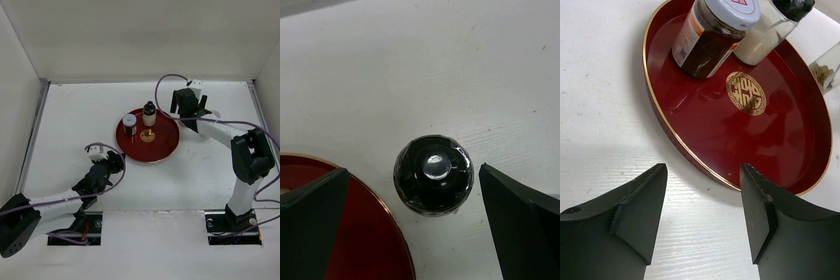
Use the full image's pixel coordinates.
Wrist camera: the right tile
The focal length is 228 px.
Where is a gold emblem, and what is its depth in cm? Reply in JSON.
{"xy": [745, 94], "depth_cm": 31.7}
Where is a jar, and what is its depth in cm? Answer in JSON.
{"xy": [711, 37], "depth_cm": 22.3}
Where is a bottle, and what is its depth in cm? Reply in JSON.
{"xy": [769, 31], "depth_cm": 28.8}
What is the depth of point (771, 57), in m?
0.388
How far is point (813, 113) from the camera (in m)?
0.380
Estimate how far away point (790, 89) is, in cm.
37.9
